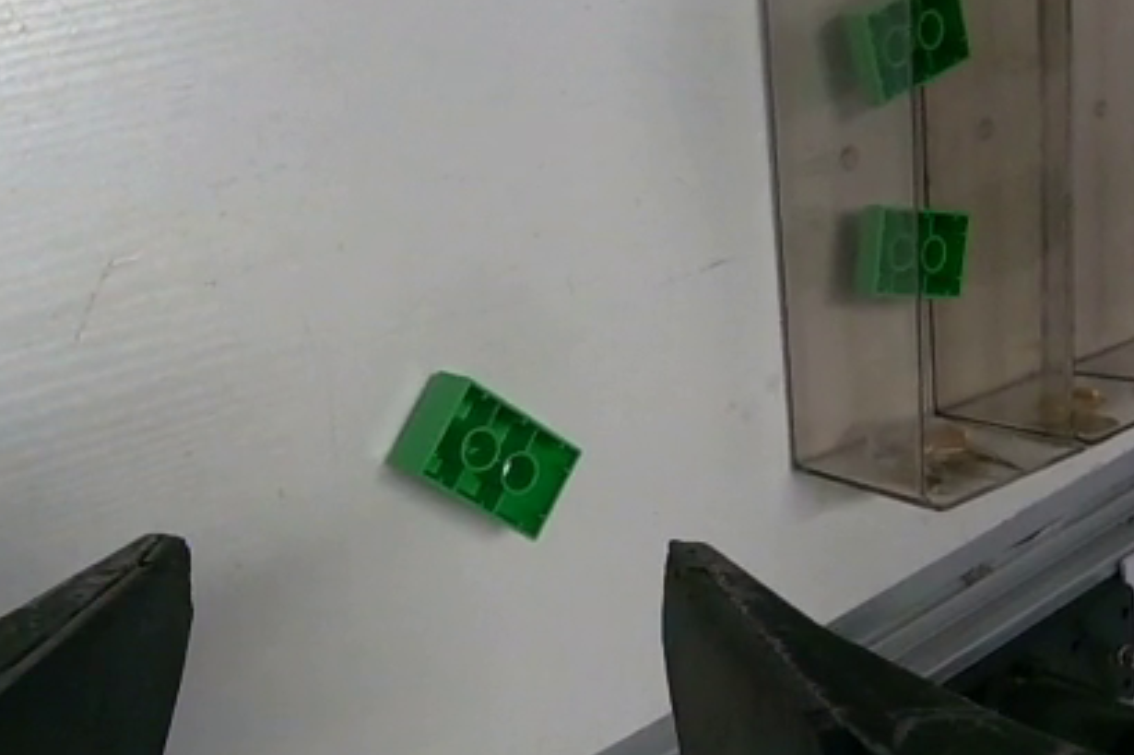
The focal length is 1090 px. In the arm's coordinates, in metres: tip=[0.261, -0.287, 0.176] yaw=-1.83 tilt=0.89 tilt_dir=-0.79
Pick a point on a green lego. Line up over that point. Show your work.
Green lego: pixel (466, 438)
Spot straight below the gripper: (122, 431)
Gap right in the image ≈ 0.092 m
Gap up in the image ≈ -0.006 m
Image right, in the arm's axes = (cos(yaw), sin(yaw)) = (cos(-1.83), sin(-1.83)) = (-0.256, -0.967)
Image up, in the arm's axes = (-sin(yaw), cos(yaw)) = (0.967, -0.256)
Move = gap right × image right + gap up × image up = 0.092 × (-0.256, -0.967) + (-0.006) × (0.967, -0.256) = (-0.029, -0.087) m
Target = tip + move = (0.261, -0.287) + (-0.029, -0.087) = (0.232, -0.374) m
Distance to move = √((-0.029)² + (-0.087)²) = 0.092 m
Already lined up (within 0.02 m)? 0.092 ≥ 0.02, so no
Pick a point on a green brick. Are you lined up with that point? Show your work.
Green brick: pixel (908, 42)
Spot straight below the gripper: (122, 431)
Gap right in the image ≈ 0.254 m
Gap up in the image ≈ 0.118 m
Image right, in the arm's axes = (cos(yaw), sin(yaw)) = (cos(-1.83), sin(-1.83)) = (-0.256, -0.967)
Image up, in the arm's axes = (-sin(yaw), cos(yaw)) = (0.967, -0.256)
Move = gap right × image right + gap up × image up = 0.254 × (-0.256, -0.967) + 0.118 × (0.967, -0.256) = (0.049, -0.276) m
Target = tip + move = (0.261, -0.287) + (0.049, -0.276) = (0.310, -0.563) m
Distance to move = √(0.049² + (-0.276)²) = 0.280 m
Lined up (within 0.02 m)? 0.280 ≥ 0.02, so no
